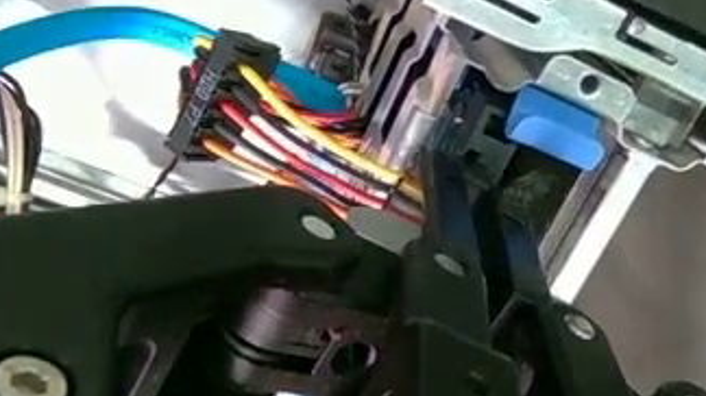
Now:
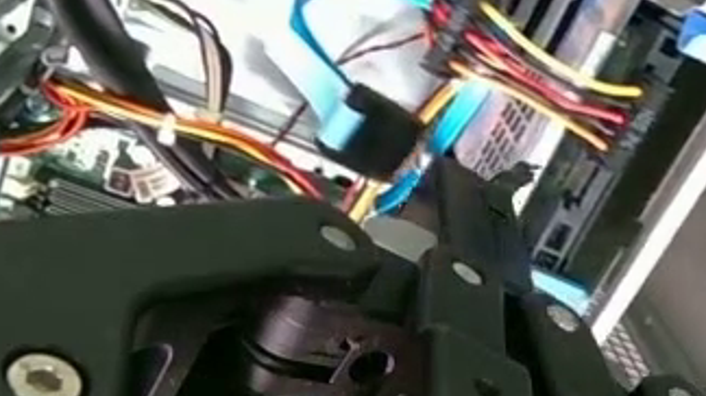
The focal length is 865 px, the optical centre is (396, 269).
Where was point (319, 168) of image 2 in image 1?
hidden
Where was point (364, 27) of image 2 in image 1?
hidden
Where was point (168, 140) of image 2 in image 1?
out of view
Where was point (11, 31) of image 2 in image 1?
out of view
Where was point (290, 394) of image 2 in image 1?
on the gripper
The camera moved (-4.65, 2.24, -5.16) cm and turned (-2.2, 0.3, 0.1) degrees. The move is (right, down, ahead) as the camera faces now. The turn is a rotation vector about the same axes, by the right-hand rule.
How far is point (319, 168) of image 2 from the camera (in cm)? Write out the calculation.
In image 1: hidden, so can't triangulate
Estimated depth ≈ 37.5 cm
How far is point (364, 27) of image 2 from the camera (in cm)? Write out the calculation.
In image 1: hidden, so can't triangulate
Estimated depth ≈ 34.9 cm
